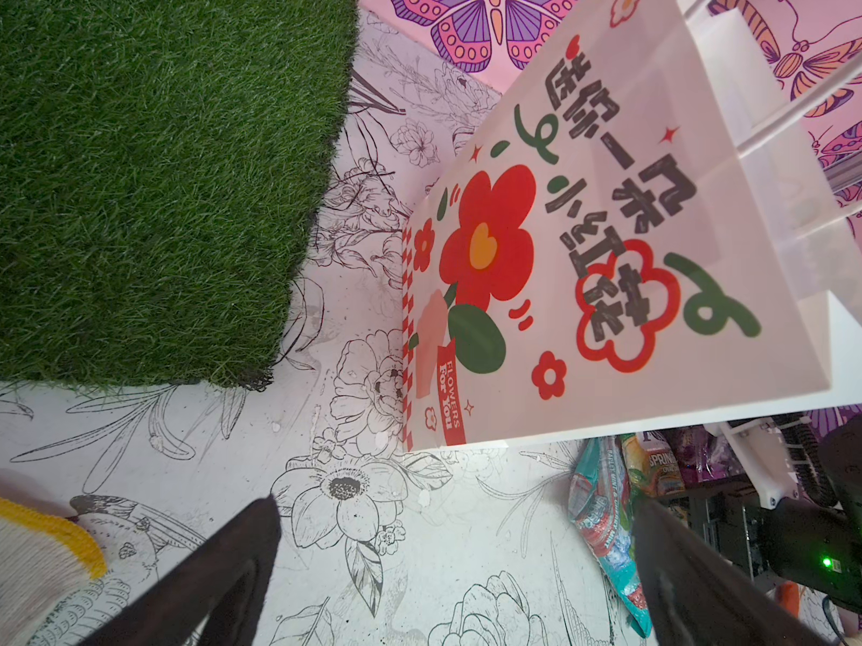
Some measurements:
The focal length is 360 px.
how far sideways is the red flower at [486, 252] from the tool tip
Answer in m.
right by 0.019 meters
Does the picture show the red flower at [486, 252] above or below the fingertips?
above
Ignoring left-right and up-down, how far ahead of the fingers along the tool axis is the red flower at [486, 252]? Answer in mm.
164 millimeters
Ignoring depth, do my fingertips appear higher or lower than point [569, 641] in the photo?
higher
